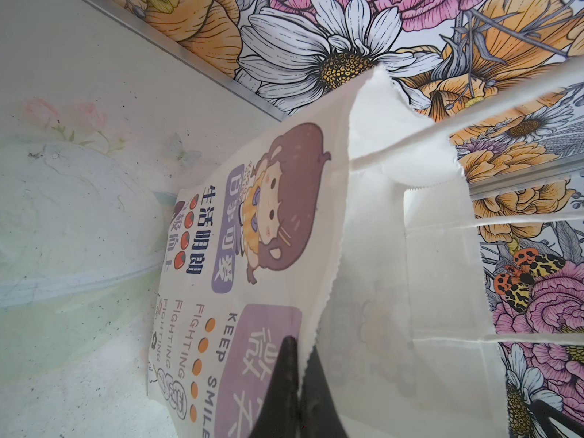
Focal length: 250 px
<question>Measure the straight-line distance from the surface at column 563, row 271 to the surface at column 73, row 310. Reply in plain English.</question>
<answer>In the real scene, the surface at column 563, row 271 and the surface at column 73, row 310 are separated by 89.6 cm, point to point.</answer>
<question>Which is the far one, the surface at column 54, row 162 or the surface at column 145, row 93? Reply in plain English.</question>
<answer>When the surface at column 54, row 162 and the surface at column 145, row 93 are compared by camera distance, the farther is the surface at column 145, row 93.</answer>
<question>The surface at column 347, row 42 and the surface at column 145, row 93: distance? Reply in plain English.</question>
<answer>The real-world distance between the surface at column 347, row 42 and the surface at column 145, row 93 is approximately 28.0 cm.</answer>
